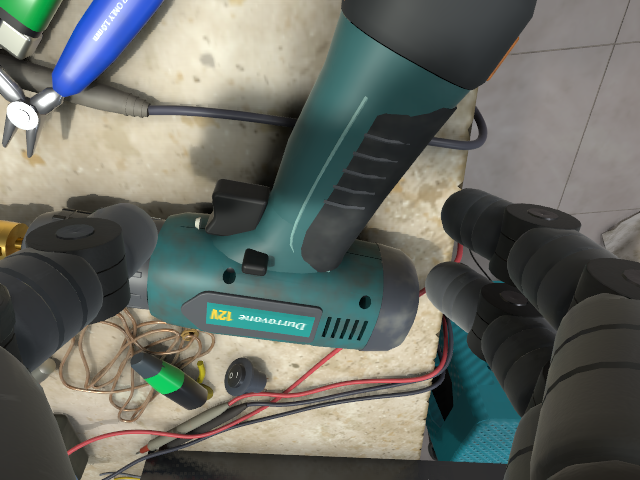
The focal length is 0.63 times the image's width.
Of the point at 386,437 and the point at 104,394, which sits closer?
the point at 104,394

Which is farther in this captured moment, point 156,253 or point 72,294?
point 156,253

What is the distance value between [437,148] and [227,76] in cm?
10.2

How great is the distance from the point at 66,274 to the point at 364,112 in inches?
3.97

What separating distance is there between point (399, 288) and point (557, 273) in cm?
10.0

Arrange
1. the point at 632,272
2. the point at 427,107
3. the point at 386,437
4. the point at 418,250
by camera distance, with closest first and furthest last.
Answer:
the point at 632,272 < the point at 427,107 < the point at 418,250 < the point at 386,437

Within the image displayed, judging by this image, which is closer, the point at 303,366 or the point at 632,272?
the point at 632,272

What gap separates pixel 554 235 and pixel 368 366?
228mm

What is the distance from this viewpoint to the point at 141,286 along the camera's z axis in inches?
7.37

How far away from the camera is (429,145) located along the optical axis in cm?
18.7

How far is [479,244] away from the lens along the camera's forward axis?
0.443 feet

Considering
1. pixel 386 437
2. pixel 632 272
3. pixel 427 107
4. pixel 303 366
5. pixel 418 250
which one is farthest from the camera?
pixel 386 437

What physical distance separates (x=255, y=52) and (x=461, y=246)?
163mm

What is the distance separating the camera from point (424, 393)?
1.118ft

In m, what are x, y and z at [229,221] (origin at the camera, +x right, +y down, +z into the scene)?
(-0.040, -0.008, 0.183)

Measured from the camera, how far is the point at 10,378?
2.73 inches

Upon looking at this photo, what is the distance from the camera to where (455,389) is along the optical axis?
840 millimetres

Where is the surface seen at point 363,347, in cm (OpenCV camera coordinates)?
(2.2, 5.5, 21.1)

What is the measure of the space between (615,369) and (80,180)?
0.223 meters

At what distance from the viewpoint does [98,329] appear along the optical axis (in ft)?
0.914

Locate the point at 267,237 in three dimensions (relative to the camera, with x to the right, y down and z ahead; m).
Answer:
(-0.023, -0.001, 0.181)

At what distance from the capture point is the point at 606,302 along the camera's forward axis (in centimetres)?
7.9

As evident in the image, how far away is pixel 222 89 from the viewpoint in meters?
0.177
